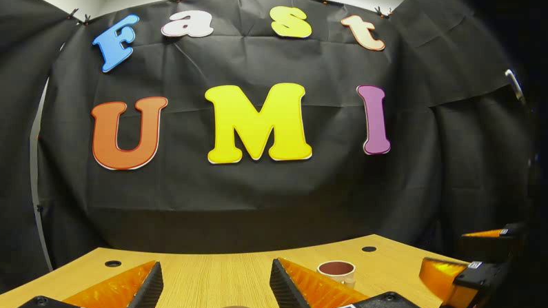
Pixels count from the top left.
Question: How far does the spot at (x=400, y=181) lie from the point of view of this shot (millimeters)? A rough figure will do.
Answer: 752 millimeters

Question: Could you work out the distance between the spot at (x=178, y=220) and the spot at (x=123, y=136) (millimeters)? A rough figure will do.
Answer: 360 millimeters

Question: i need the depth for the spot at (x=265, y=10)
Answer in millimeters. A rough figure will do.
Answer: 821 millimeters

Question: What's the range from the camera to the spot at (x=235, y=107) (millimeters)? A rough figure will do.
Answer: 688 millimeters

